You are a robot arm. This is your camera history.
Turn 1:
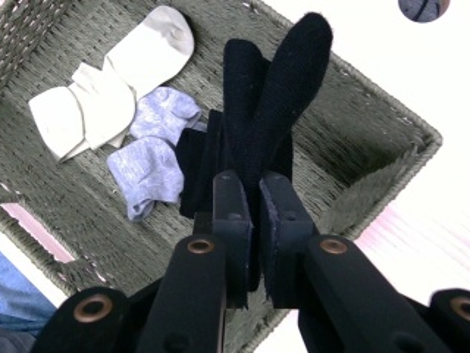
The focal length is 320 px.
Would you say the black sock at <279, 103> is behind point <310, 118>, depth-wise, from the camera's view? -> no
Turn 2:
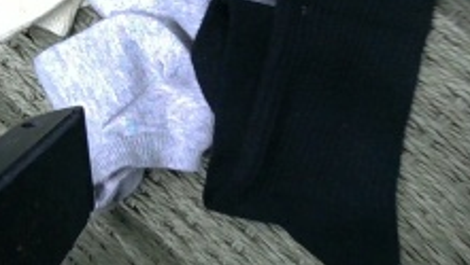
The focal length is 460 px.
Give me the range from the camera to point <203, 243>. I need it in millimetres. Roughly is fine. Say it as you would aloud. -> two hundred twenty-three millimetres
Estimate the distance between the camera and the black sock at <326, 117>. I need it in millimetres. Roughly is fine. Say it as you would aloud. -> one hundred eighty-five millimetres
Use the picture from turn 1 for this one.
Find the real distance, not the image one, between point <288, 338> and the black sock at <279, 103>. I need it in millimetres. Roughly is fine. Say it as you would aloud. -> three hundred one millimetres
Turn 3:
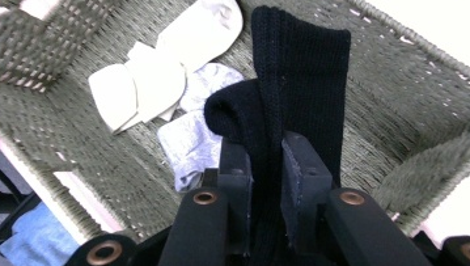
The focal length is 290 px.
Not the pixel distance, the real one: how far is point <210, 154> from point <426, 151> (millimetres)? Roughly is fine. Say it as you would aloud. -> one hundred ninety-seven millimetres
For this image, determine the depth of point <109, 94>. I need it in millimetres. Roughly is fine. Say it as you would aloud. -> three hundred thirty-eight millimetres
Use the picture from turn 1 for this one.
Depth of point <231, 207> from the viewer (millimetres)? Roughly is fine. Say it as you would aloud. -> eighty-four millimetres
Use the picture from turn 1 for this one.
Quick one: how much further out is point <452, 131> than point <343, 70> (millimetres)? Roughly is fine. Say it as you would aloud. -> one hundred five millimetres
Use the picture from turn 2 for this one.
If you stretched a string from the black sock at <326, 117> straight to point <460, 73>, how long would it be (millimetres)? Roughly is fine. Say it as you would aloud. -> sixty-two millimetres
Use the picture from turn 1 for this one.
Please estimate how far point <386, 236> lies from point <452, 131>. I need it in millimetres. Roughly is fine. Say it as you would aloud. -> one hundred twenty-three millimetres
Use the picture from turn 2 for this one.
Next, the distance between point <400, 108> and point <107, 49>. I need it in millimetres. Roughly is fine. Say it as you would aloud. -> one hundred twenty-five millimetres
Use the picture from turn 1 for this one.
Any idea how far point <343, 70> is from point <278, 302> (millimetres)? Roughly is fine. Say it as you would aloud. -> one hundred eighty-five millimetres
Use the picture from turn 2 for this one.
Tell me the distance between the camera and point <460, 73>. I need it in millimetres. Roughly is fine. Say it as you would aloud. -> one hundred eighty-nine millimetres
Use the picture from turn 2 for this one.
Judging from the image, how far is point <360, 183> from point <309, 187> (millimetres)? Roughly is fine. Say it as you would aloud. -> twenty-two millimetres
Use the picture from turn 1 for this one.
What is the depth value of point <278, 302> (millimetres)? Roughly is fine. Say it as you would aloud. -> eighty-three millimetres
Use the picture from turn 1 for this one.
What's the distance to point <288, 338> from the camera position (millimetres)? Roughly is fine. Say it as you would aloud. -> three hundred thirty-four millimetres
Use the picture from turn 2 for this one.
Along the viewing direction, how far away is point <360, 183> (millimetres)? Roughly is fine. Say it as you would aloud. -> one hundred ninety-four millimetres
